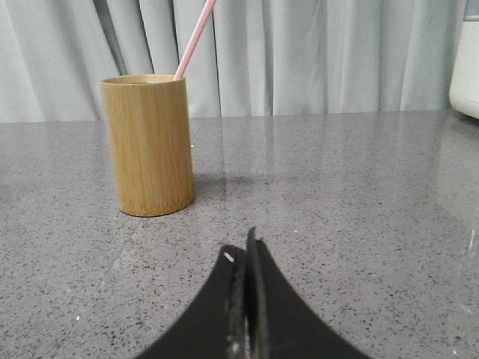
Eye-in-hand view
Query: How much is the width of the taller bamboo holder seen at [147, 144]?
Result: 76 millimetres
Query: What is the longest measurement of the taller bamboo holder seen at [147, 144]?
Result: 150 millimetres
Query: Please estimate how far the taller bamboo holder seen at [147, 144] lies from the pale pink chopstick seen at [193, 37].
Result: 110 millimetres
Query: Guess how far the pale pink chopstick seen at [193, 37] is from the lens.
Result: 348 millimetres
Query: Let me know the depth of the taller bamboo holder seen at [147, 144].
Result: 341 millimetres
